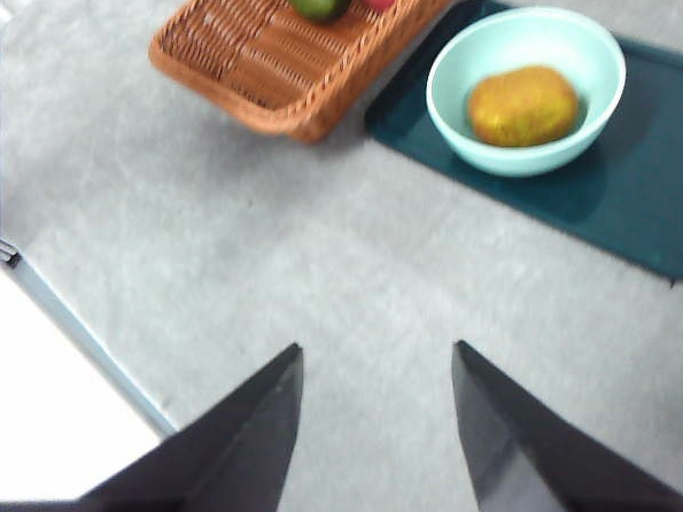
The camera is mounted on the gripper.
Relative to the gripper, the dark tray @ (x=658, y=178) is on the right.
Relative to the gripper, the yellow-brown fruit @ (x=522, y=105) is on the right.
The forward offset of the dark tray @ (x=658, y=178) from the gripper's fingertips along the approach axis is 8.6 in.
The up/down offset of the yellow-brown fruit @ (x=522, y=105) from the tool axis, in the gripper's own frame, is 1.2 in up.
